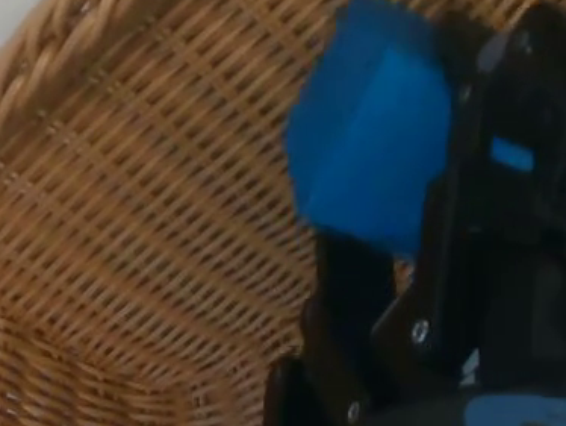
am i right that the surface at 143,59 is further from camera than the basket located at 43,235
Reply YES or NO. NO
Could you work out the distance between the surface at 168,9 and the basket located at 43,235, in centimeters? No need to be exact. 10
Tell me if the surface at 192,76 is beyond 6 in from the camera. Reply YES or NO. YES
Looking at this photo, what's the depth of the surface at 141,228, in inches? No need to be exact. 13
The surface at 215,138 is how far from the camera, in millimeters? 302
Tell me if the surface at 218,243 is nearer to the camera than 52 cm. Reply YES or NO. YES
